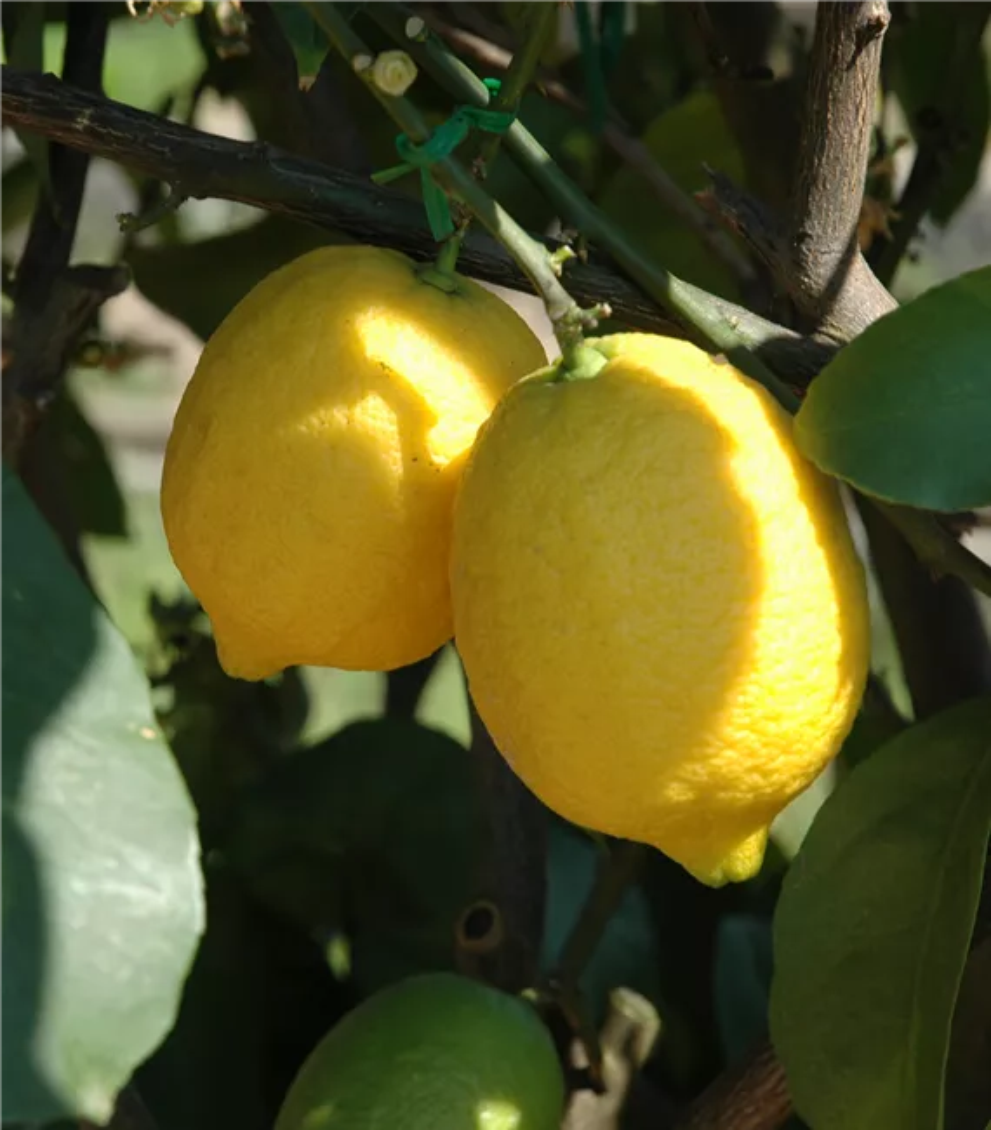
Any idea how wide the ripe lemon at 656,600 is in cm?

6.7 centimeters

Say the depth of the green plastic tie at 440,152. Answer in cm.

42.2 centimeters

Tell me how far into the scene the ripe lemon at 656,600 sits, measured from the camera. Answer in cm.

41.3 centimeters

